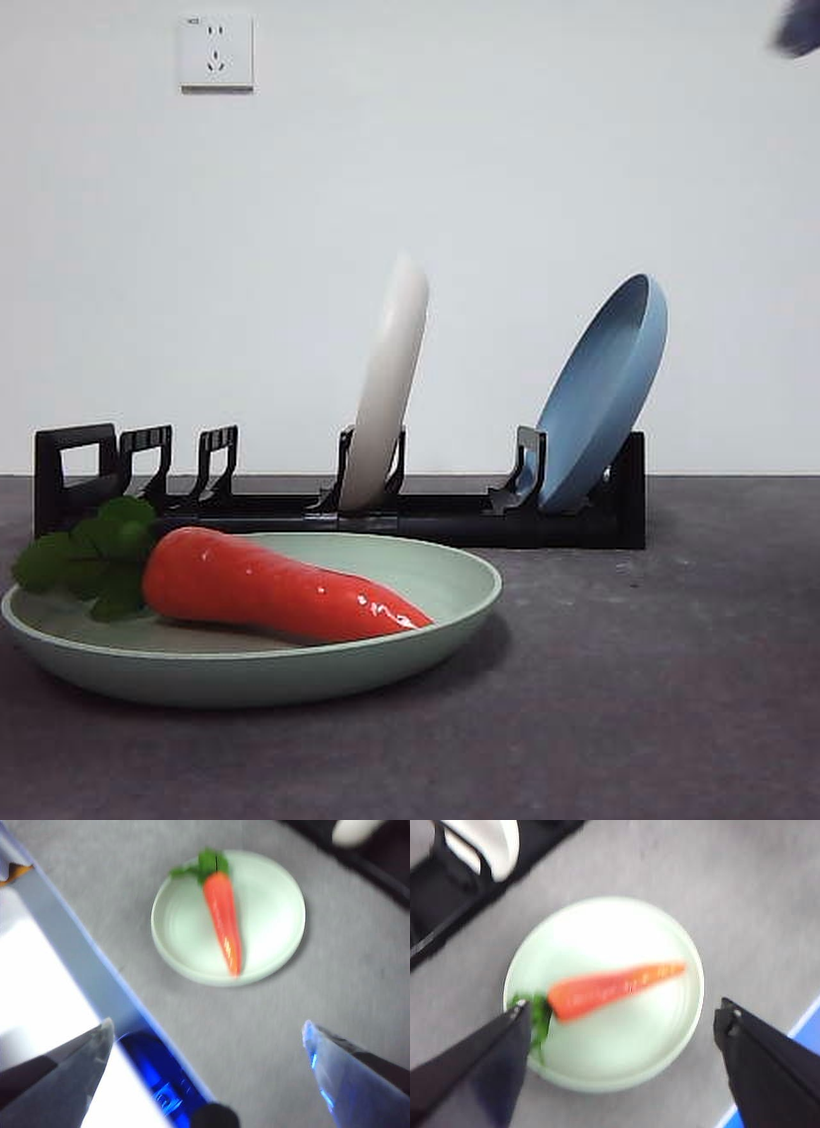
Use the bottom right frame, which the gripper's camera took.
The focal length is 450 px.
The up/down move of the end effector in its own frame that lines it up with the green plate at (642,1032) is 18.6cm down.
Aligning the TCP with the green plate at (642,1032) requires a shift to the right.
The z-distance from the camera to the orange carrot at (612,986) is 45.2cm.
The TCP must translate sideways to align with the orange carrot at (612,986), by 1.2cm to the left.
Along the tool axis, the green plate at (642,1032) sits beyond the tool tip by 26.5cm.
